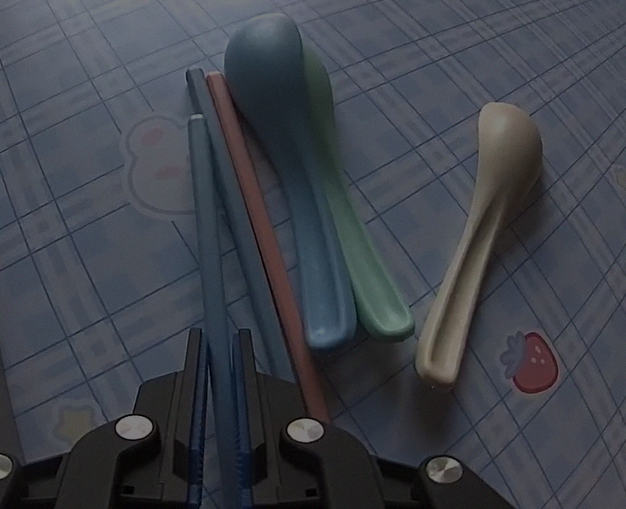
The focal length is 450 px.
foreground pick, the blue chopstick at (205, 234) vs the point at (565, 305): the blue chopstick at (205, 234)
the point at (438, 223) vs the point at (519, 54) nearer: the point at (438, 223)
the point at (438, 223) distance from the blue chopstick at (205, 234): 90 mm
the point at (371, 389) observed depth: 147 mm
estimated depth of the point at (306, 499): 71 mm
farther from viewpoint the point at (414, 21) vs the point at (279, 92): the point at (414, 21)
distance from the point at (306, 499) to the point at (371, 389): 79 mm
